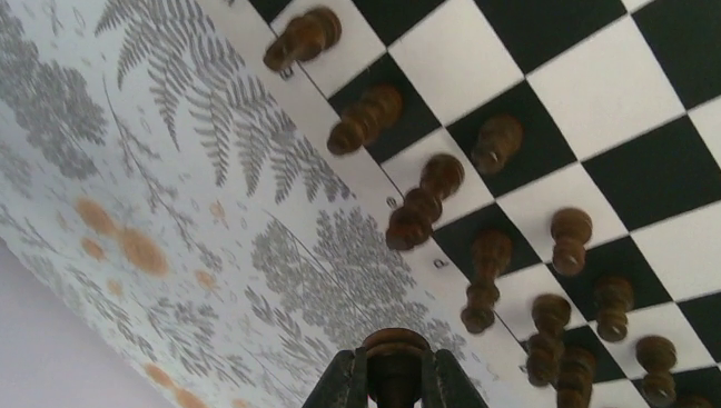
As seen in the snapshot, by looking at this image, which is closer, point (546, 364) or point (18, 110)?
point (546, 364)

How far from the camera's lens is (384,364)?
0.309 feet

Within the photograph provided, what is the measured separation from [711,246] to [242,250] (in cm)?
23.4

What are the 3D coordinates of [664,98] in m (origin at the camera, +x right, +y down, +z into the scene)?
(0.099, -0.034, 0.151)

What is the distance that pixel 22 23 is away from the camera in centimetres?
26.4

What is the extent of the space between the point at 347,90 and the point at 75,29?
0.508ft

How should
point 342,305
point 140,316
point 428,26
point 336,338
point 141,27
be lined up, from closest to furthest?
point 428,26 < point 141,27 < point 342,305 < point 336,338 < point 140,316

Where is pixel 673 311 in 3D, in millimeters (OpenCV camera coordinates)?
(129, 44, 190)

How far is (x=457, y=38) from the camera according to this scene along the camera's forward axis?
0.170m

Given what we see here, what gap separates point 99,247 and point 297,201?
19.5 centimetres

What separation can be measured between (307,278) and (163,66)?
0.135 meters

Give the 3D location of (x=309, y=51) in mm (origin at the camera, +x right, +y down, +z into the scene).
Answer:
(-18, -55, 174)

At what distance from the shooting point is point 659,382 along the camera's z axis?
0.184 metres

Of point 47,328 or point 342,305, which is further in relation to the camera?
point 47,328

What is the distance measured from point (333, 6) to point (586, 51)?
93 millimetres

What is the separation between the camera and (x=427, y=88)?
7.28 inches

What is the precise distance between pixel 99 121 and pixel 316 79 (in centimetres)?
15.3

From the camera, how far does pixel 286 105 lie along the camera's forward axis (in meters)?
0.216

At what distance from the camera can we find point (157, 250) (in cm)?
32.9

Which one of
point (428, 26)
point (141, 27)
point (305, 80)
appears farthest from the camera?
point (141, 27)

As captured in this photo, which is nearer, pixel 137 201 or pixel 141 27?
pixel 141 27

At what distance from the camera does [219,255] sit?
11.88 inches

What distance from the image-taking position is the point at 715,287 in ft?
0.582
